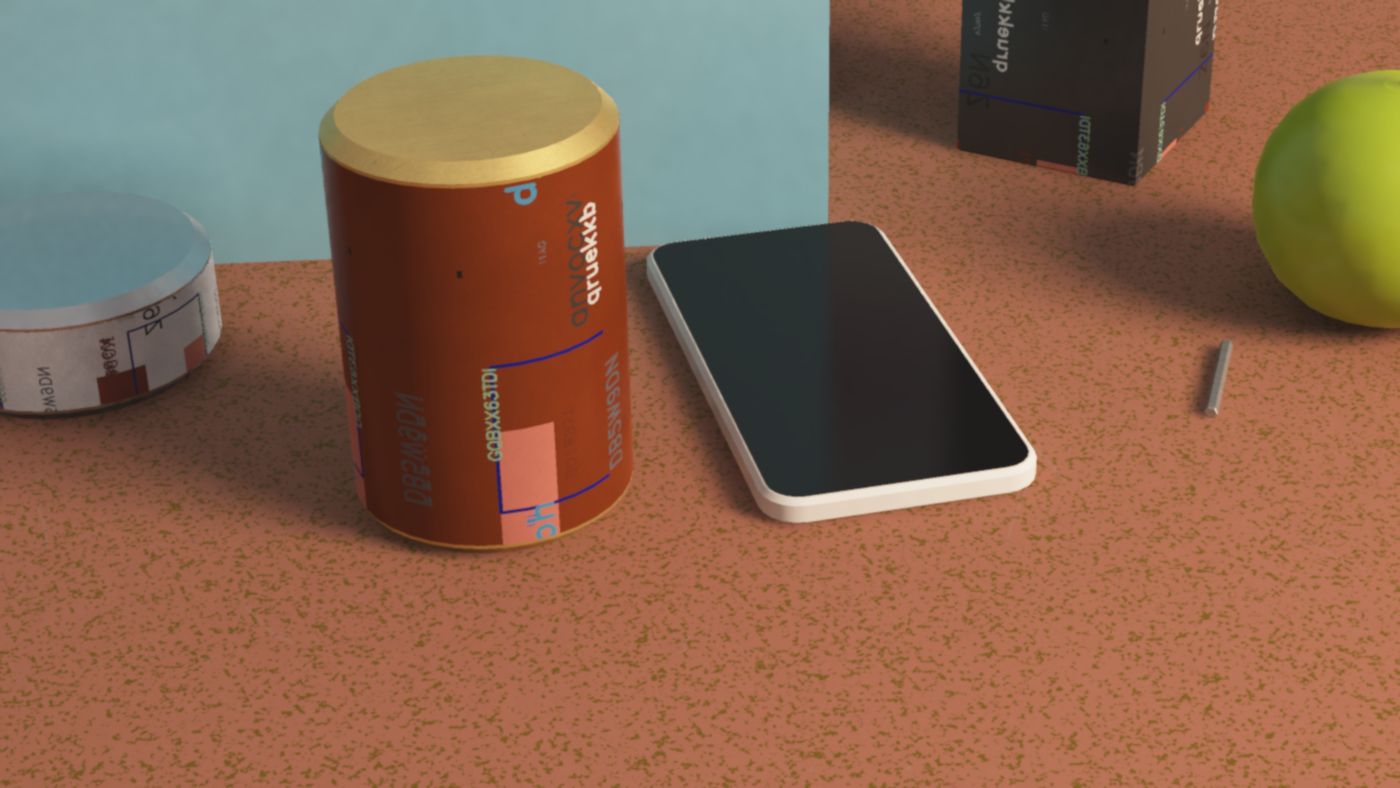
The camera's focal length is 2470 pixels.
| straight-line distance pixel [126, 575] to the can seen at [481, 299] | 12 cm |
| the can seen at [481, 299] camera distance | 59 cm |
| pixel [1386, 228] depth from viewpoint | 68 cm |
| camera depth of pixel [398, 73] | 63 cm |
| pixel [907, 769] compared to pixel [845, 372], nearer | Pixel [907, 769] |
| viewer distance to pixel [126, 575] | 63 cm |
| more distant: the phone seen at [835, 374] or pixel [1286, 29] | Pixel [1286, 29] |
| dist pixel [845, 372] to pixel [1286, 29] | 33 cm |
